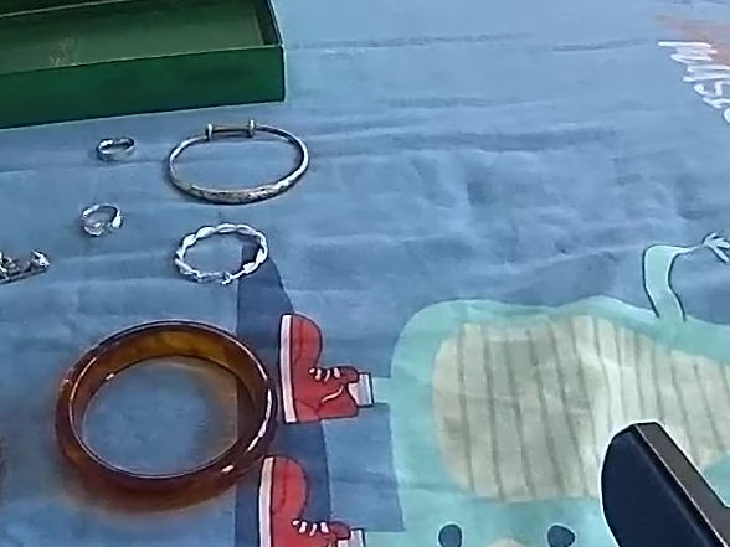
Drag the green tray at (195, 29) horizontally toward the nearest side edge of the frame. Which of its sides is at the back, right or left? Right
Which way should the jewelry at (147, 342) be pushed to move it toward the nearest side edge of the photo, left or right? Left
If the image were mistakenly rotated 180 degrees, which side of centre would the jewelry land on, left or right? Right
